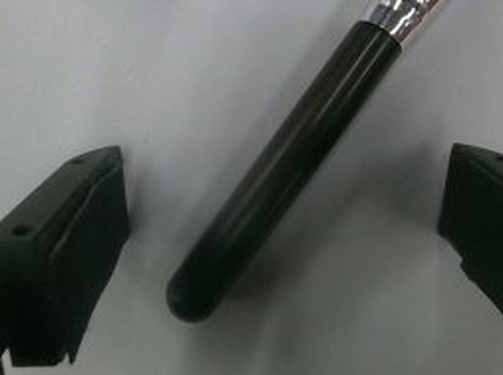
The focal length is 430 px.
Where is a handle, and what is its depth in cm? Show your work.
Pixel: (305, 137)
Opposite edges: (177, 316), (382, 30)
Span in pixels = √((382 − 177)² + (316 − 30)²) = 352 px
True span ≈ 7.2 cm
Distance from the camera = focal length × true span / span in pixels = 430 × 7.2 / 352 = 8.8 cm
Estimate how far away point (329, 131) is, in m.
0.09
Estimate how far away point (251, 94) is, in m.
0.10
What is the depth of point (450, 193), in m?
0.09
